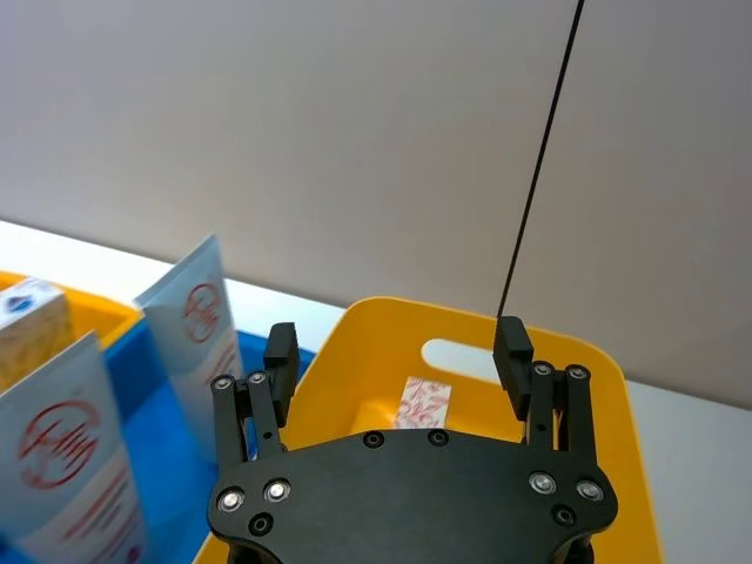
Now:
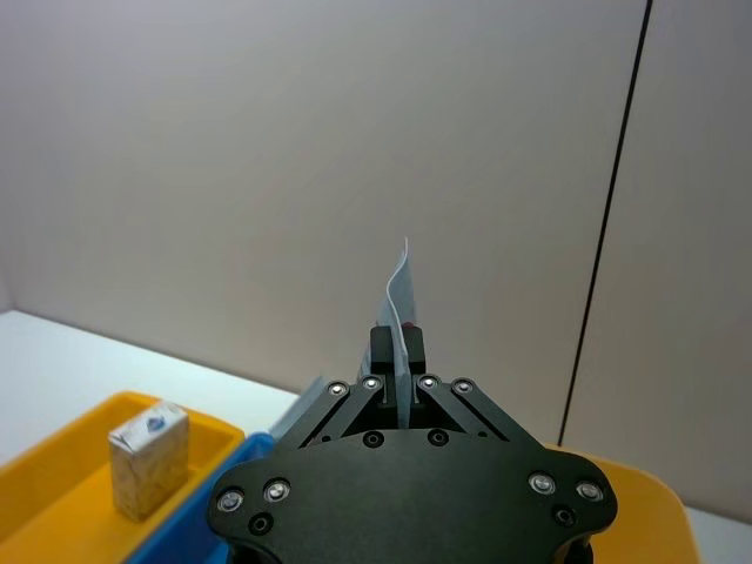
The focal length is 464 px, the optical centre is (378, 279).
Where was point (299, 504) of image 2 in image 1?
on the gripper
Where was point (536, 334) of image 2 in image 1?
[478, 199]
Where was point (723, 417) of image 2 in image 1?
[666, 286]
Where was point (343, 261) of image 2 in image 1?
[256, 114]
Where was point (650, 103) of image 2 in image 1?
out of view
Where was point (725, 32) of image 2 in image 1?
out of view
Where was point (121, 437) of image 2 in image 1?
out of view
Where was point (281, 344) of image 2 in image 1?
[193, 220]
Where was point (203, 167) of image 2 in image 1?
out of view
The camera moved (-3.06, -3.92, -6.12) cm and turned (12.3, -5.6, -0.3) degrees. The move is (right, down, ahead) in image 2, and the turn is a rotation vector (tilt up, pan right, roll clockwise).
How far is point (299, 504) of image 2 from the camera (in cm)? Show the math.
Same point in image 1: it moves with the camera, so can't triangulate
Estimated depth ~ 10.2 cm
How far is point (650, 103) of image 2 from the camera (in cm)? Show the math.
Same point in image 1: out of view, so can't triangulate
Estimated depth ~ 37.0 cm
